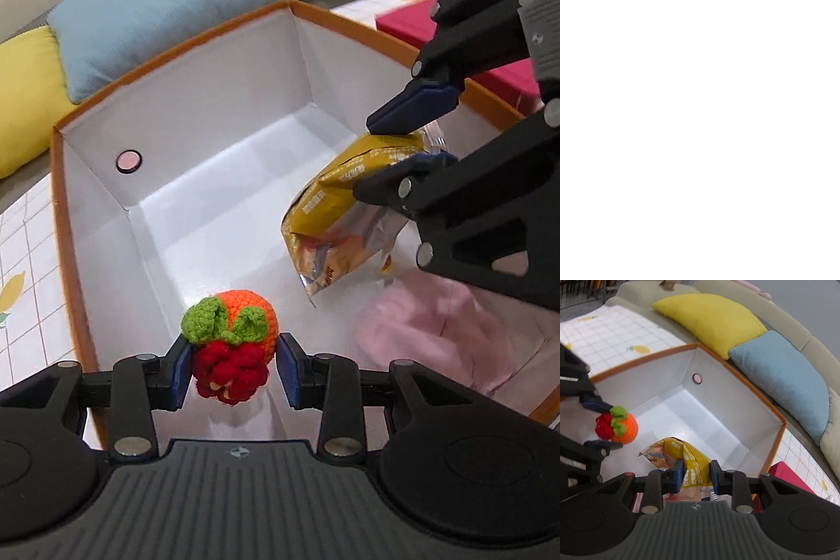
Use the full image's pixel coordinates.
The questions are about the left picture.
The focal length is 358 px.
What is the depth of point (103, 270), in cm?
19.4
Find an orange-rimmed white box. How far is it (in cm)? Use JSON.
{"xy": [190, 206], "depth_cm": 30.3}
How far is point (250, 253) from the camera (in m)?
0.263
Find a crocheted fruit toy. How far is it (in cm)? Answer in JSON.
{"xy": [233, 345], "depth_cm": 13.8}
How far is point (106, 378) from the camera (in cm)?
9.5
